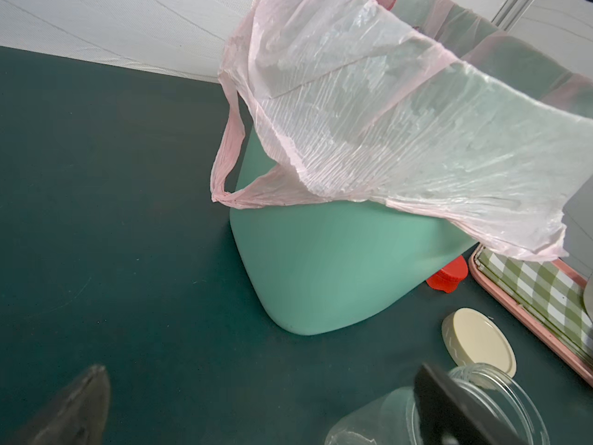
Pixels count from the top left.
The checked cloth near (543, 293) — depth in m? Number only. 0.538
Pixel (5, 410) — depth in m? Number only. 0.195
The pink tray near (524, 315) — depth in m? Number only. 0.481
